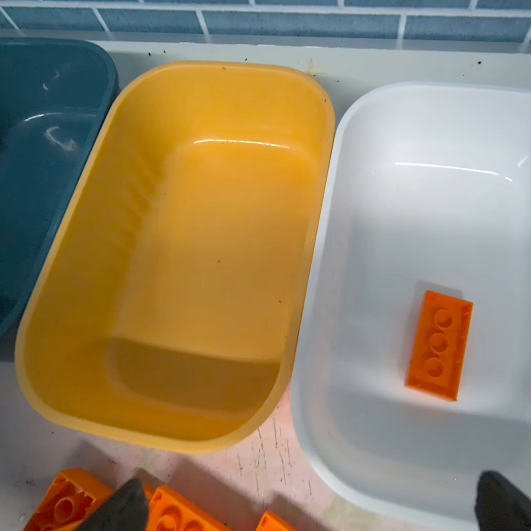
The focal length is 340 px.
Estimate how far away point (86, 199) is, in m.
0.228
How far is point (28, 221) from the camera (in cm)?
30.0
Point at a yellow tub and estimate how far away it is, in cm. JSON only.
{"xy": [162, 321], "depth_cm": 26.0}
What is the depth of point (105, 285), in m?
0.251
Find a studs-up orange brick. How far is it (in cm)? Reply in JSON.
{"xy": [435, 369], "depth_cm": 22.0}
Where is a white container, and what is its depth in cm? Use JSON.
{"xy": [471, 199], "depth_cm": 26.5}
